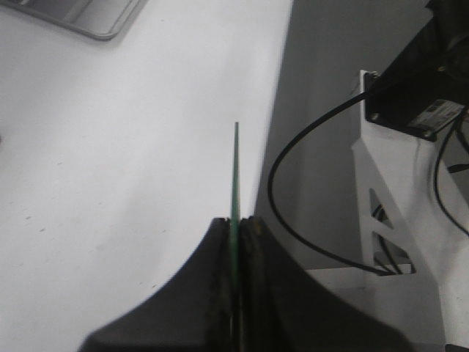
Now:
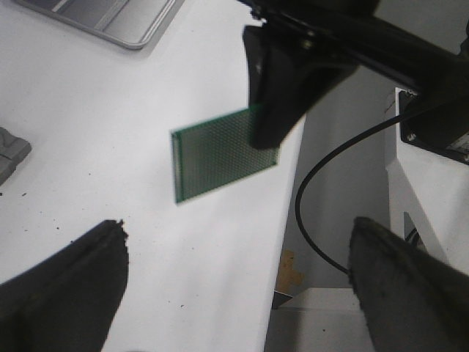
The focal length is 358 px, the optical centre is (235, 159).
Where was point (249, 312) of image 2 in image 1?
hidden
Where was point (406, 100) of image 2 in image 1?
[370, 82]
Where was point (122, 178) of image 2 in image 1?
[95, 165]
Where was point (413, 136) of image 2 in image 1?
[377, 114]
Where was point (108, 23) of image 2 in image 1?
[76, 14]
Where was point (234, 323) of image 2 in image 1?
hidden
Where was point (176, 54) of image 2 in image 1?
[146, 44]
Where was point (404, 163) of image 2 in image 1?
[369, 141]
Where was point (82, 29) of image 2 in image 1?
[51, 21]
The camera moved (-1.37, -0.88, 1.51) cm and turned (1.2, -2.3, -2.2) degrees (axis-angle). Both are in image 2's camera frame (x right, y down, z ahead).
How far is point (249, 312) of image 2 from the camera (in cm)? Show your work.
In image 1: hidden, so can't triangulate
Depth ≈ 26.3 cm
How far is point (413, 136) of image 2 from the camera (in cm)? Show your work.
In image 1: (377, 114)
Lens distortion: small
With the camera's turn undone = (377, 114) rotated by (-1.2, 2.3, 2.2) degrees = (395, 127)
Parallax in x = 395 - 413 = -18 px
Pixels from centre = 395 - 235 = 160 px
Depth = (focal length * move right - pixels from centre * move ahead) / parallax = (358 * (-1.37) - 160 * 1.51) / (-18) = (-490.46 - 241.6) / (-18) = -732.06 / (-18) = 40.7 cm
